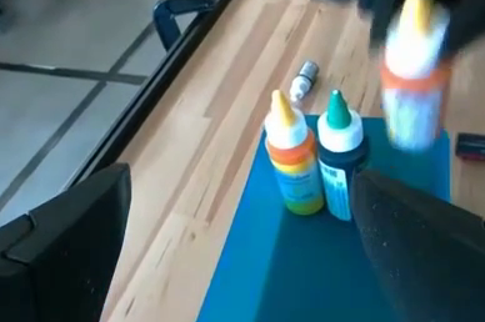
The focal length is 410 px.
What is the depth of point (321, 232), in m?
0.307
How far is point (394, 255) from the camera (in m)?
0.088
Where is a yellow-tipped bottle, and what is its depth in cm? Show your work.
Pixel: (289, 134)
Endpoints: (270, 155), (316, 148)
Apparent size = sqrt((316 - 270)^2 + (155 - 148)^2) = 47 px
Actual size: about 3.1 cm
Distance from the camera = focal length * actual size / apparent size = 410 * 3.1 / 47 = 27.0 cm
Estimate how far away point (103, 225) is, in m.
0.085
